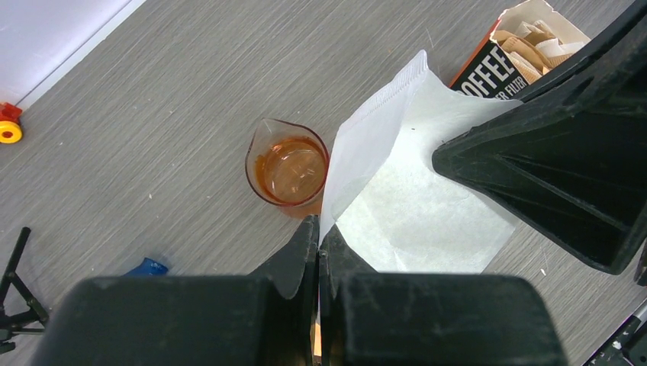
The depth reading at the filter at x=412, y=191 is 16 centimeters.
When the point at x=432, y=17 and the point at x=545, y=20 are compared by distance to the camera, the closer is the point at x=545, y=20.
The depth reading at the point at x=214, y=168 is 42 centimeters.
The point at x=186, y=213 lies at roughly 41 centimeters from the camera.
